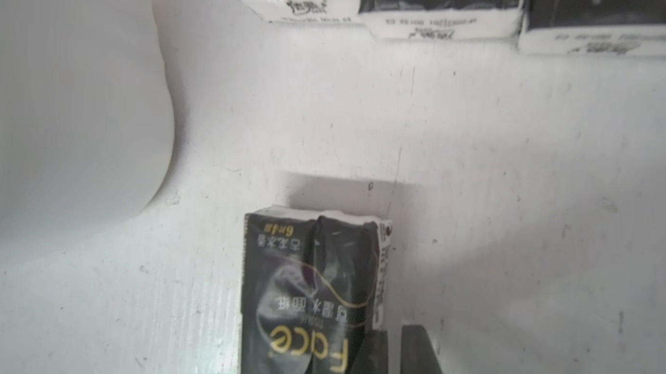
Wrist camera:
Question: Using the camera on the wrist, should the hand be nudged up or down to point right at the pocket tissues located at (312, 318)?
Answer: up

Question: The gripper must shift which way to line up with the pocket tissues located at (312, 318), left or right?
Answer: left

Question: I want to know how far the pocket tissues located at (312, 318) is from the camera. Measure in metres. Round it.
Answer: about 0.09 metres

